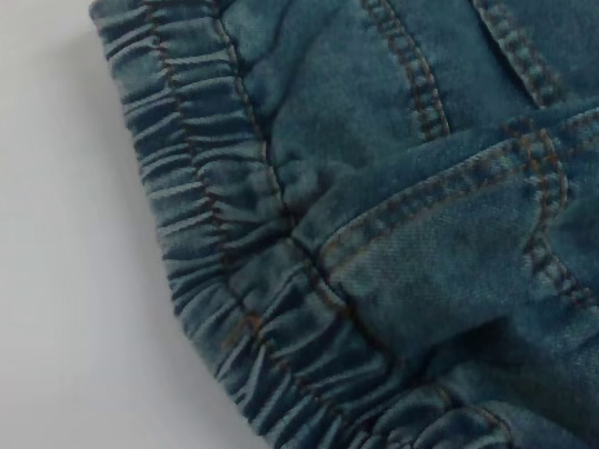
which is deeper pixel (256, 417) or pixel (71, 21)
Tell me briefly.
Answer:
That would be pixel (71, 21).
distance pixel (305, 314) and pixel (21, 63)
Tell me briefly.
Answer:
My estimate is 148 millimeters.
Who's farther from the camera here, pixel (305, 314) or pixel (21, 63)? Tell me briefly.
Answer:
Pixel (21, 63) lies farther out.
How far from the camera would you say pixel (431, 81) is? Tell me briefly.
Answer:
Close to 288 millimeters.
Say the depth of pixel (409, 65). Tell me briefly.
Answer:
Looks like 289 millimeters.
